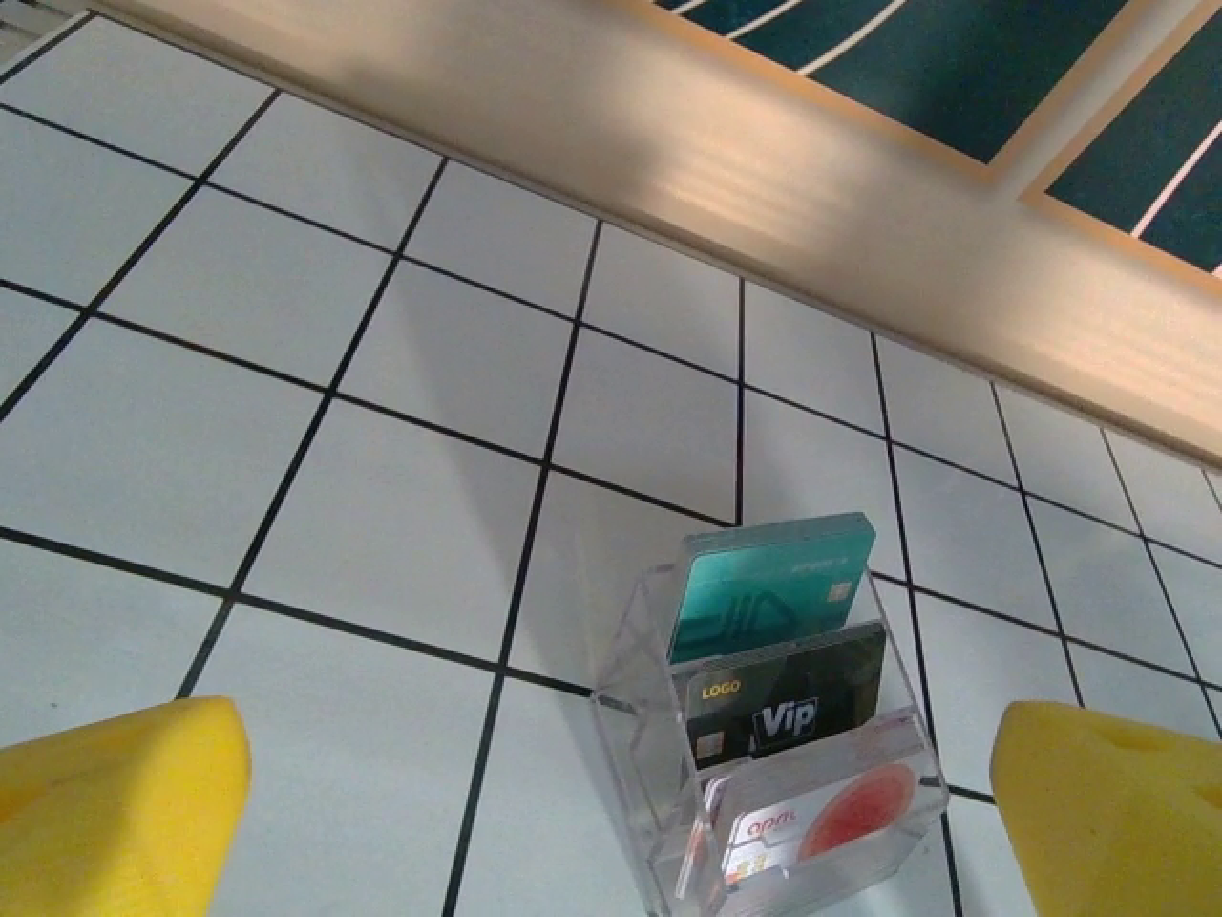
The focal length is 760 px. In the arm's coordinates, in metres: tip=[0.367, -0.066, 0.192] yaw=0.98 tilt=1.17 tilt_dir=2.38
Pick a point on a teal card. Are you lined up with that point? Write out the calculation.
Teal card: at (774, 589)
Going straight down, the gripper lands: below the picture
Gap right in the picture ≈ 0.111 m
Gap up in the picture ≈ 0.105 m
Picture right, in the arm's axes = (cos(yaw), sin(yaw)) = (cos(0.98), sin(0.98)) = (0.557, 0.830)
Picture up, in the arm's axes = (-sin(yaw), cos(yaw)) = (-0.830, 0.557)
Move = gap right · picture right + gap up · picture up = 0.111 · (0.557, 0.830) + 0.105 · (-0.830, 0.557) = (-0.025, 0.151) m
Target = tip + move = (0.367, -0.066) + (-0.025, 0.151) = (0.342, 0.085) m
Length of the move = √((-0.025)² + 0.151²) = 0.153 m
Lined up (within 0.02 m)? 0.153 ≥ 0.02, so no
